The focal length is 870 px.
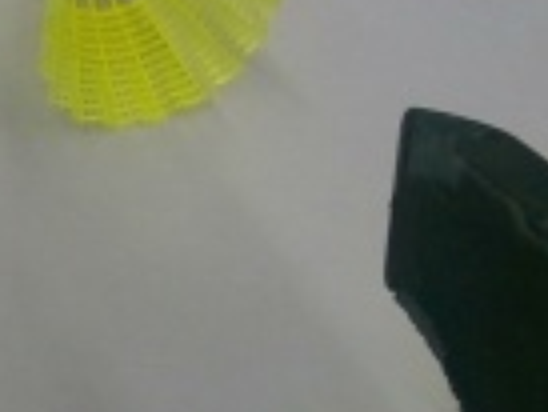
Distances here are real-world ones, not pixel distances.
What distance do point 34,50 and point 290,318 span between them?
0.098 m

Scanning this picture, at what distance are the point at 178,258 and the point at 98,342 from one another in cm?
3.1

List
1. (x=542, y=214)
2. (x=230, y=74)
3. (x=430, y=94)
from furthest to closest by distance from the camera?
(x=430, y=94) > (x=230, y=74) > (x=542, y=214)

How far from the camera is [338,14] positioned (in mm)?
277

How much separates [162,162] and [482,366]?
0.504 feet

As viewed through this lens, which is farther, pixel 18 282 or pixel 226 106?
pixel 226 106

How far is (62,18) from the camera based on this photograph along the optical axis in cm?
21.0

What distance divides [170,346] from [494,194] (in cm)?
13.9

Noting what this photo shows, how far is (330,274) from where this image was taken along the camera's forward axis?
23.7 cm

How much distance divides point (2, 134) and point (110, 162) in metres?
0.029

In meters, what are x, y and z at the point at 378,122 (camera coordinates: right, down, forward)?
(0.029, -0.025, 0.264)

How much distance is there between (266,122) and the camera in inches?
9.82

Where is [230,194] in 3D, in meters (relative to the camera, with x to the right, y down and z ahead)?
(-0.012, -0.003, 0.236)

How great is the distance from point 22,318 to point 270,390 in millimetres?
62

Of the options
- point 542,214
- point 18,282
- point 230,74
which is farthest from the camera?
point 230,74

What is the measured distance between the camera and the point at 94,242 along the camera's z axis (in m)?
0.215

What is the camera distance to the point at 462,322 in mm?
92

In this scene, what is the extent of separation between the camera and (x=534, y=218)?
0.081 m

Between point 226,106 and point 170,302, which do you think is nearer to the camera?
point 170,302

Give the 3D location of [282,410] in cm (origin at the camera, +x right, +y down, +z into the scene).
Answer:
(0.1, 4.8, 21.7)

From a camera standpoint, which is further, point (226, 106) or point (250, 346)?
point (226, 106)

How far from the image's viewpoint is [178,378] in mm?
210

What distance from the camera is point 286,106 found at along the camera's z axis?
10.04 inches
